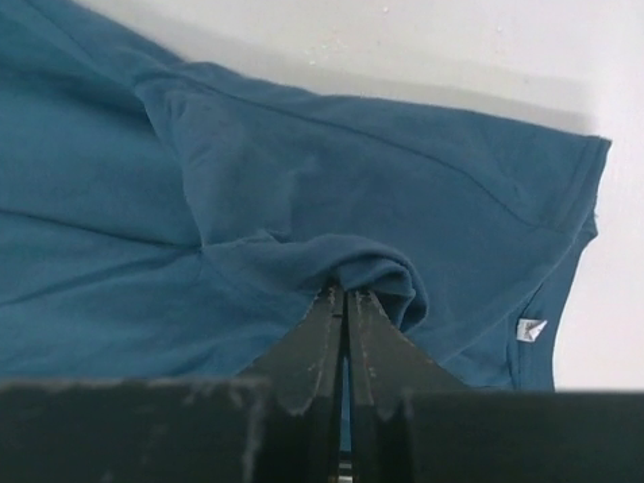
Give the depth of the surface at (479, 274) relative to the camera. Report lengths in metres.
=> 0.335 metres
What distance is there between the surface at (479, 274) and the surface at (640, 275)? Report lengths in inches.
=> 5.4 inches
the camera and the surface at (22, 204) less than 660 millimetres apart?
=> Yes
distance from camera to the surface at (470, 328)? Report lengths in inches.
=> 13.1 inches
